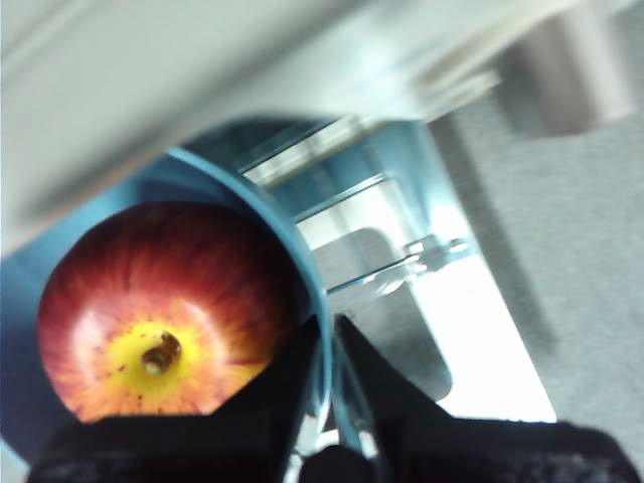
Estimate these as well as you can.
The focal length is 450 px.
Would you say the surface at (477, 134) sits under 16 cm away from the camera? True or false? False.
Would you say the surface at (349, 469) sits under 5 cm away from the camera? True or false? False.
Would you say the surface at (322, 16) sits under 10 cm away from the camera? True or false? True.
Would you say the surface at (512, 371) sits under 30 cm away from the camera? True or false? True.
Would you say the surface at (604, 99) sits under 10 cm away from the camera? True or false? True.
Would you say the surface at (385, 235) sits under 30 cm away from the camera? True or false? True.
